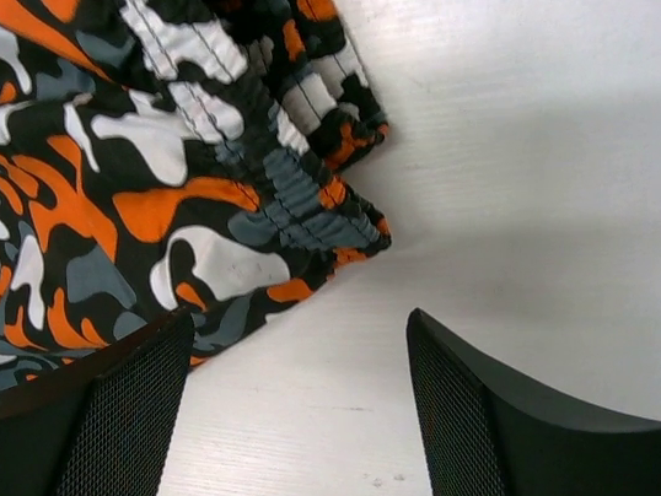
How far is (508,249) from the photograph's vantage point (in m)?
0.197

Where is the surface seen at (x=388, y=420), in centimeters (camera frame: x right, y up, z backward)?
(3.2, -9.4, -25.6)

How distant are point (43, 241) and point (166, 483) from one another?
22.0 cm

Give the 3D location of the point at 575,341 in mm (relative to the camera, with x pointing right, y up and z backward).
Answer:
(105, -41, -205)

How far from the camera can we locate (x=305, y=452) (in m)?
0.288

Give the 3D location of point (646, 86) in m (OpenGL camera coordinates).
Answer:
(0.105, 0.053, -0.161)

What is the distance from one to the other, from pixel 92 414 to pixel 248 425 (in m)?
0.226

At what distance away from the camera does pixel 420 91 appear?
18.3 centimetres

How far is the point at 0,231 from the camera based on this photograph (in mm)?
241

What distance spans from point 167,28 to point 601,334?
0.649 feet

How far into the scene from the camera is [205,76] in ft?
0.444

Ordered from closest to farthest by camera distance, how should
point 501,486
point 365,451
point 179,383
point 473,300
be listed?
point 501,486
point 179,383
point 473,300
point 365,451

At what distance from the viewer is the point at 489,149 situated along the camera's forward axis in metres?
0.184

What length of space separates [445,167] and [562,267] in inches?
2.44

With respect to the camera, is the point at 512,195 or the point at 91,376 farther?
the point at 512,195

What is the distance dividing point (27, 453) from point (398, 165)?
16.3 cm

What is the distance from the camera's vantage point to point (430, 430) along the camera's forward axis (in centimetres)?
11.8

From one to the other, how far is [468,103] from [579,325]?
10.4cm

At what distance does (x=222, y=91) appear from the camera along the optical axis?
0.136 metres

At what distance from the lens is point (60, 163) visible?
0.198m

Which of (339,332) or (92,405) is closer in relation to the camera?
(92,405)

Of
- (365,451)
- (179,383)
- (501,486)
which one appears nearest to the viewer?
(501,486)

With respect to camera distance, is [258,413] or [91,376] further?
[258,413]
